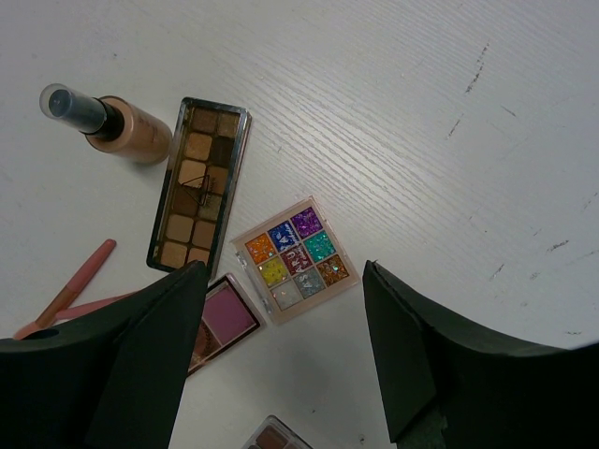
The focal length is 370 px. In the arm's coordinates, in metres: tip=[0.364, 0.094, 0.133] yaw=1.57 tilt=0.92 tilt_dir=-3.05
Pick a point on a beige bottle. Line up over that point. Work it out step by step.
Beige bottle: pixel (117, 128)
Spot straight below the gripper: (309, 257)
Offset right in the picture ≈ -0.115 m
Offset up in the picture ≈ 0.079 m
Picture right, in the arm's axes = (cos(yaw), sin(yaw)) = (cos(1.57), sin(1.57)) = (0.001, 1.000)
Picture up, in the arm's axes = (-sin(yaw), cos(yaw)) = (-1.000, 0.001)
Move = offset right * picture right + offset up * picture up = -0.115 * (0.001, 1.000) + 0.079 * (-1.000, 0.001) = (-0.079, -0.115) m
Goal = tip + move = (0.364, 0.094) + (-0.079, -0.115) = (0.285, -0.021) m
Distance to move = sqrt((-0.079)^2 + (-0.115)^2) = 0.140 m
Lined up before moving (within 0.02 m)? 0.140 >= 0.02, so no
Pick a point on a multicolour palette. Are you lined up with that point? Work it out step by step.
Multicolour palette: pixel (292, 256)
Spot straight below the gripper: (309, 257)
Offset right in the picture ≈ -0.012 m
Offset up in the picture ≈ 0.000 m
Picture right, in the arm's axes = (cos(yaw), sin(yaw)) = (cos(1.57), sin(1.57)) = (0.001, 1.000)
Picture up, in the arm's axes = (-sin(yaw), cos(yaw)) = (-1.000, 0.001)
Move = offset right * picture right + offset up * picture up = -0.012 * (0.001, 1.000) + 0.000 * (-1.000, 0.001) = (0.000, -0.012) m
Goal = tip + move = (0.364, 0.094) + (0.000, -0.012) = (0.364, 0.082) m
Distance to move = sqrt(0.000^2 + (-0.012)^2) = 0.012 m
Lined up (within 0.02 m)? 0.012 < 0.02, so yes
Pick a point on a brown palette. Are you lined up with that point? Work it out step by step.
Brown palette: pixel (211, 133)
Spot straight below the gripper: (309, 257)
Offset right in the picture ≈ -0.074 m
Offset up in the picture ≈ 0.090 m
Picture right, in the arm's axes = (cos(yaw), sin(yaw)) = (cos(1.57), sin(1.57)) = (0.001, 1.000)
Picture up, in the arm's axes = (-sin(yaw), cos(yaw)) = (-1.000, 0.001)
Move = offset right * picture right + offset up * picture up = -0.074 * (0.001, 1.000) + 0.090 * (-1.000, 0.001) = (-0.090, -0.074) m
Goal = tip + move = (0.364, 0.094) + (-0.090, -0.074) = (0.274, 0.020) m
Distance to move = sqrt((-0.090)^2 + (-0.074)^2) = 0.117 m
Lined up (within 0.02 m)? 0.117 >= 0.02, so no
